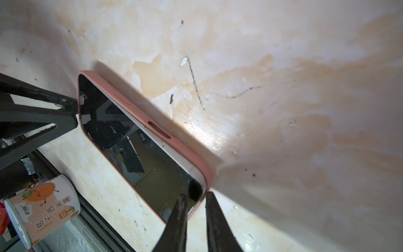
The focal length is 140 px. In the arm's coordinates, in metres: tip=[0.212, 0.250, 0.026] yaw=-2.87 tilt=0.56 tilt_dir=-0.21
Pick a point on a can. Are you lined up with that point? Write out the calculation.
Can: at (43, 207)
Spot straight below the gripper: (194, 199)
Gap right in the picture ≈ -0.236 m
Gap up in the picture ≈ -0.092 m
Picture right, in the arm's axes = (cos(yaw), sin(yaw)) = (cos(-2.87), sin(-2.87)) = (-0.963, -0.268)
Picture up, in the arm's axes = (-sin(yaw), cos(yaw)) = (0.268, -0.963)
Move = gap right · picture right + gap up · picture up = -0.236 · (-0.963, -0.268) + (-0.092) · (0.268, -0.963) = (0.203, 0.152) m
Goal = tip + move = (0.212, 0.250) + (0.203, 0.152) = (0.415, 0.402) m
Length of the move = √(0.203² + 0.152²) = 0.254 m
Lined up (within 0.02 m)? 0.254 ≥ 0.02, so no
